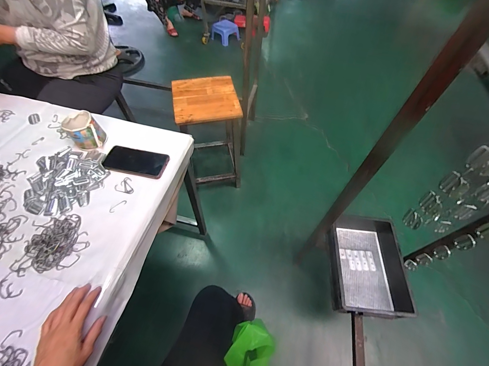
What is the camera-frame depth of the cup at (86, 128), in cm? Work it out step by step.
Opposite edges: (71, 114), (98, 148)
Real size parallel to the image plane ≈ 12.0 cm
Size in the image = √((98 − 71)² + (148 − 114)²) = 43 px
Focal length ≈ 240 px
Distance from the camera = focal length × real size ÷ size in the image = 240 × 12.0 ÷ 43 = 67.0 cm
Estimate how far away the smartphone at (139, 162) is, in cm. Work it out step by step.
Opposite edges: (106, 156), (165, 167)
Real size parallel to the image plane ≈ 16.4 cm
Size in the image = √((165 − 106)² + (167 − 156)²) = 60 px
Distance from the camera = focal length × real size ÷ size in the image = 240 × 16.4 ÷ 60 = 65.6 cm
